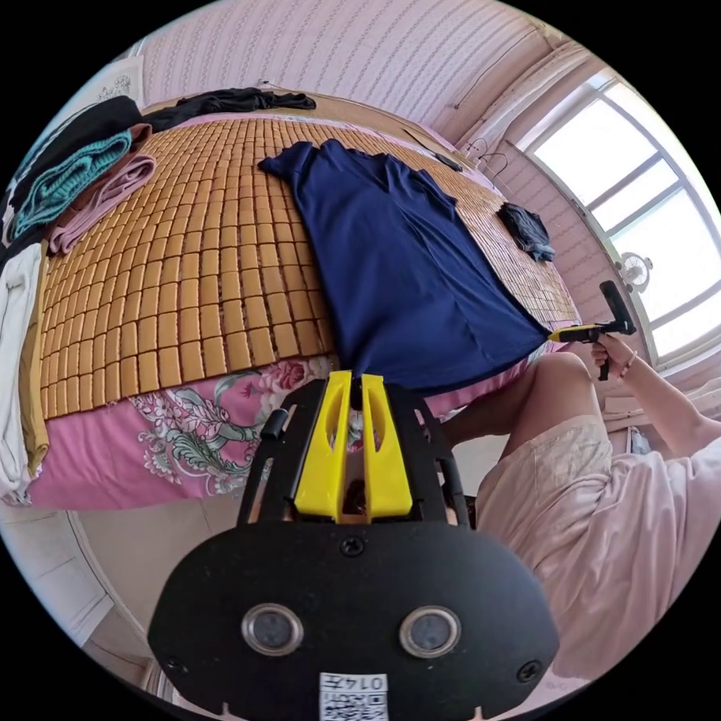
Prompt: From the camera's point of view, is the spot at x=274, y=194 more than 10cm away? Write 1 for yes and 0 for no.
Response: 1

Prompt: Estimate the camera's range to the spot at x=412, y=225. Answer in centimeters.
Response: 40.2cm from the camera.

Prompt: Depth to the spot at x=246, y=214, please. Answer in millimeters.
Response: Approximately 267mm.

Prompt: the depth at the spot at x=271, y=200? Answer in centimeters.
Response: The depth is 29.4cm.

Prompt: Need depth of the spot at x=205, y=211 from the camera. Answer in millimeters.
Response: Depth: 245mm.

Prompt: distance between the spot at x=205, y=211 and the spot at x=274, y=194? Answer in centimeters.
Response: Roughly 12.1cm.

